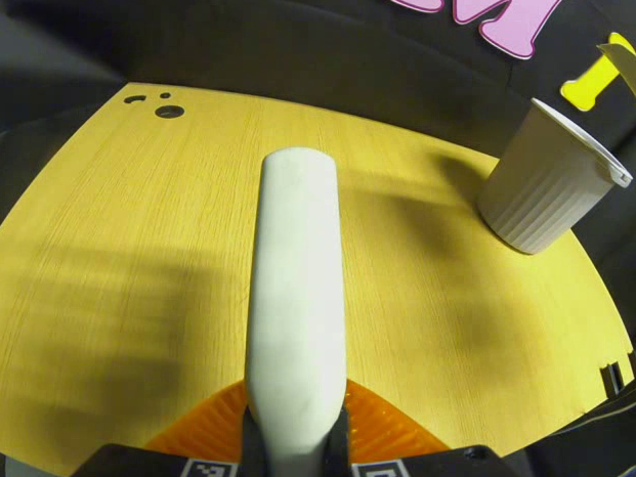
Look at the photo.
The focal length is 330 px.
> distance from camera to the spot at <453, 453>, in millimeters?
69 millimeters
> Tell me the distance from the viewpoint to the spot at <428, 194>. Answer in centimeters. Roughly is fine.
52 centimeters
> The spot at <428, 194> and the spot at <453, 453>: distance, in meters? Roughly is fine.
0.50 meters
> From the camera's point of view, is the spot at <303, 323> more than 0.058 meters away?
yes
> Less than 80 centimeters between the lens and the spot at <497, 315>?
yes
